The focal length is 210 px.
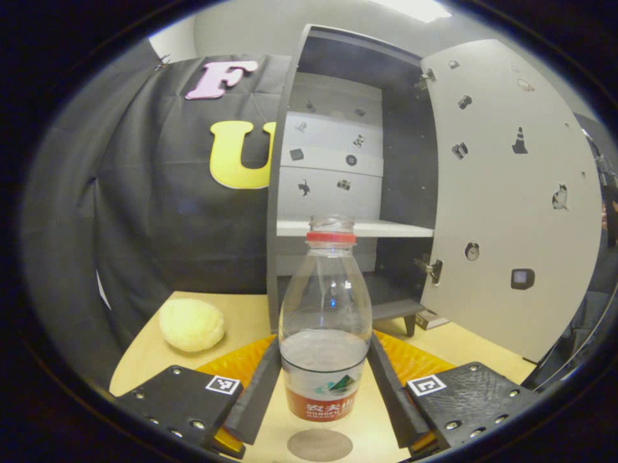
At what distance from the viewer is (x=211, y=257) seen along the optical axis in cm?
63.2

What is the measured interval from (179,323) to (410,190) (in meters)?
0.64

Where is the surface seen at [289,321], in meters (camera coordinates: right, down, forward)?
(-0.012, 0.060, 0.110)

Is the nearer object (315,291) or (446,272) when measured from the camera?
(315,291)

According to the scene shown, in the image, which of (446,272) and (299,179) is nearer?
(446,272)

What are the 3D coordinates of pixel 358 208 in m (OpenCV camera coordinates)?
(0.150, -0.080, 0.612)

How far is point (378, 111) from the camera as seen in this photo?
589mm

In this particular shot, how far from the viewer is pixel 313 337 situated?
0.10 meters

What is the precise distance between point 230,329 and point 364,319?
48.6 centimetres

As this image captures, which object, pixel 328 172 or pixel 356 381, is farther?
pixel 328 172

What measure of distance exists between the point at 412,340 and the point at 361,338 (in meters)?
0.47

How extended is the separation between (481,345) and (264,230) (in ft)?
2.58

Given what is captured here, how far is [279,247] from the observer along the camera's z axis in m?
0.56

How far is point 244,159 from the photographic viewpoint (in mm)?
635

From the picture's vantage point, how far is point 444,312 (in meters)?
0.32

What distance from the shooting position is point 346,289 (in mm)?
110

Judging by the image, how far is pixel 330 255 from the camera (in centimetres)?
11.7
